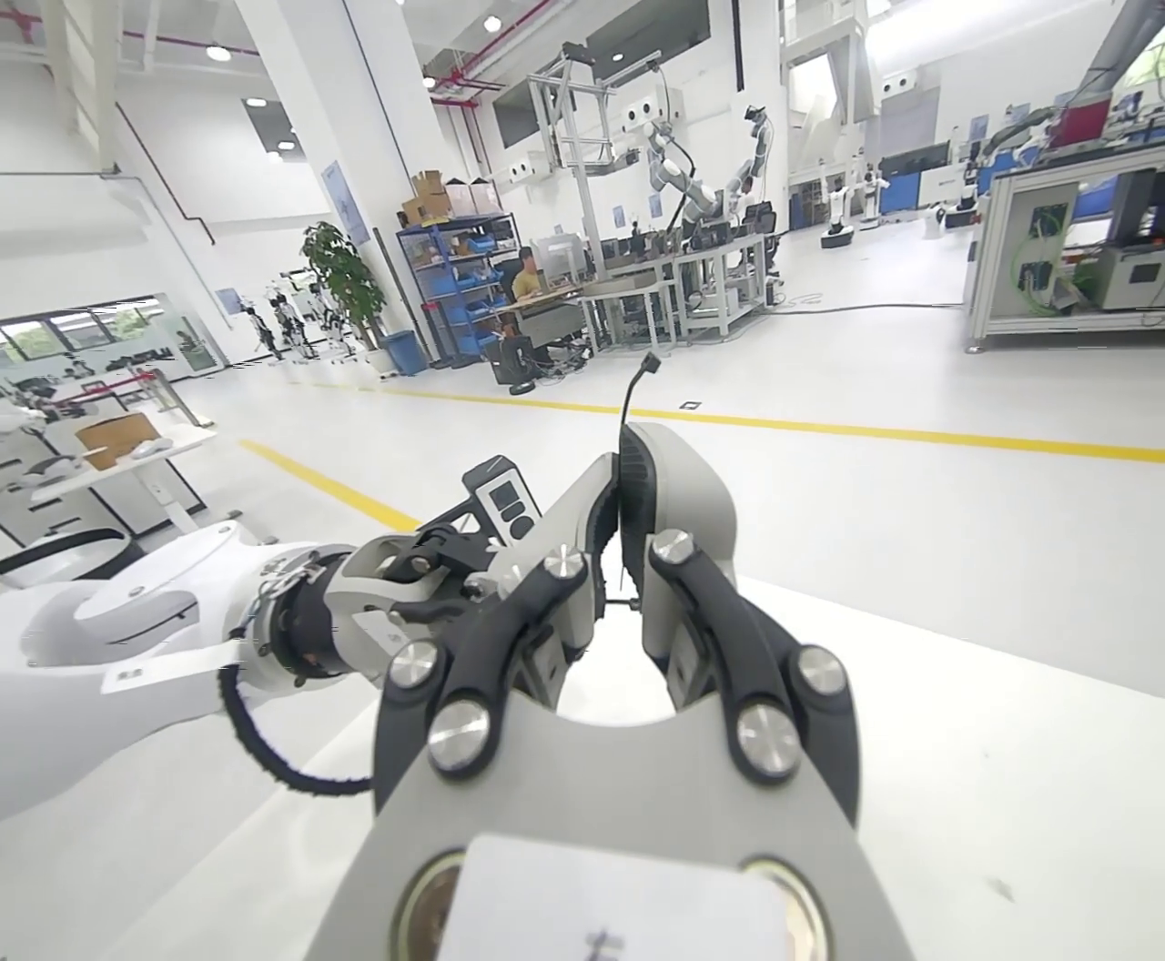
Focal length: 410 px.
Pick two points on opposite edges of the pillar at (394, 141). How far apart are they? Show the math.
Physical size ≈ 141.4 cm
Opposite edges: (318, 176), (437, 123)
Size in pixels = √((437 - 318)² + (176 - 123)²) = 130 px
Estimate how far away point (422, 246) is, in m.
4.547
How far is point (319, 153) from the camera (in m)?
4.292
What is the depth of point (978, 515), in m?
1.385
